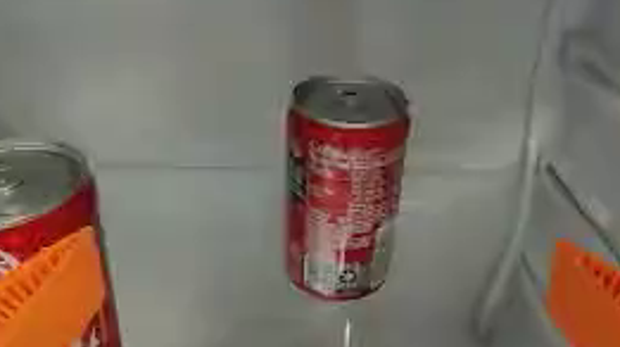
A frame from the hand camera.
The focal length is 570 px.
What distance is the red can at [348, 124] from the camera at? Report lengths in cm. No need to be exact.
The depth is 24 centimetres.
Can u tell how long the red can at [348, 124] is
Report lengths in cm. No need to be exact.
About 11 centimetres, I think.
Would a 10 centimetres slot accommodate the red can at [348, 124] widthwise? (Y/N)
Y
